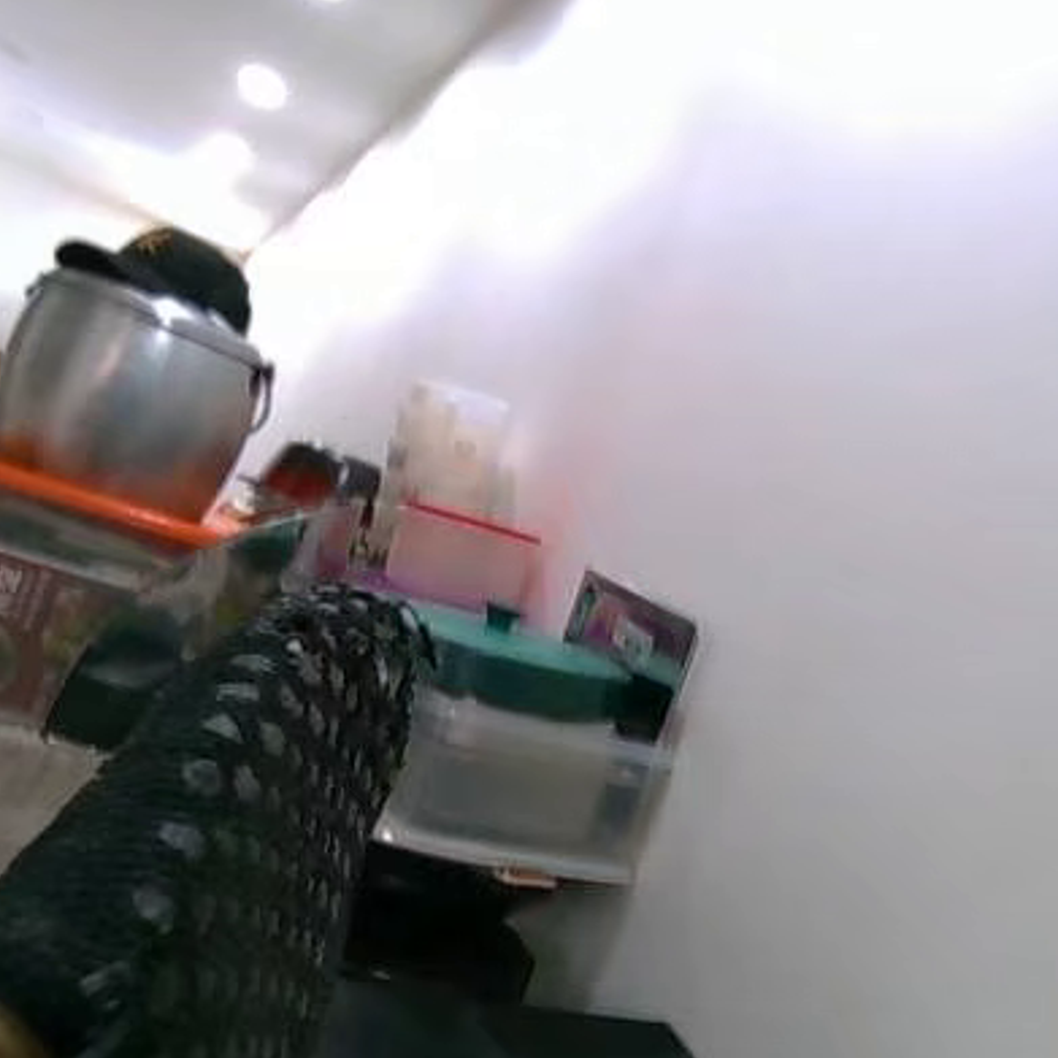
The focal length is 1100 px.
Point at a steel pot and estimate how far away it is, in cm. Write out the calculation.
Location: (128, 396)
Endpoints: (101, 491), (163, 298)
Size in pixels = sqrt((163 - 101)**2 + (491 - 298)**2) = 203 px
Physical size ~ 21.1 cm
Distance = focal length * physical size / size in pixels = 1100 * 21.1 / 203 = 114.3 cm
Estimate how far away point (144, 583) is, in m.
1.152
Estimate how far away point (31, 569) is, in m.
1.099
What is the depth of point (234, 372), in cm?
120.7
